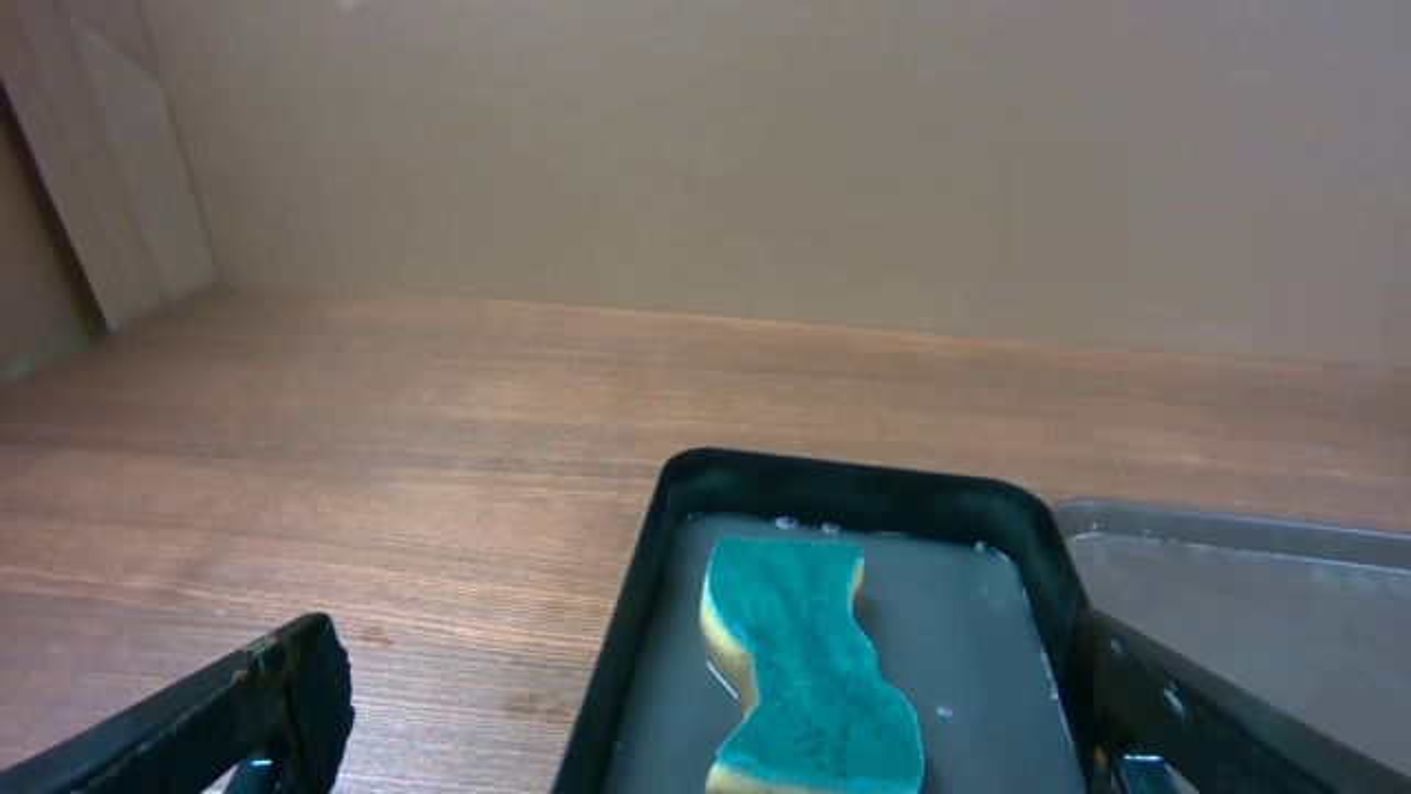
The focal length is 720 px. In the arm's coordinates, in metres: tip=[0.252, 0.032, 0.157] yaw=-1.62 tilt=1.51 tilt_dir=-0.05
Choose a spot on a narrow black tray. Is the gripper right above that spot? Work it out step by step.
Narrow black tray: at (651, 576)
Where the gripper would land: below the image
Offset right in the image ~ -0.018 m
Offset up in the image ~ 0.179 m
Image right, in the arm's axes = (cos(yaw), sin(yaw)) = (cos(-1.62), sin(-1.62)) = (-0.049, -0.999)
Image up, in the arm's axes = (-sin(yaw), cos(yaw)) = (0.999, -0.049)
Move = offset right * image right + offset up * image up = -0.018 * (-0.049, -0.999) + 0.179 * (0.999, -0.049) = (0.180, 0.009) m
New position = tip + move = (0.252, 0.032) + (0.180, 0.009) = (0.432, 0.041) m
Distance to move = sqrt(0.180**2 + 0.009**2) = 0.180 m
Lined up (within 0.02 m)? 0.180 >= 0.02, so no
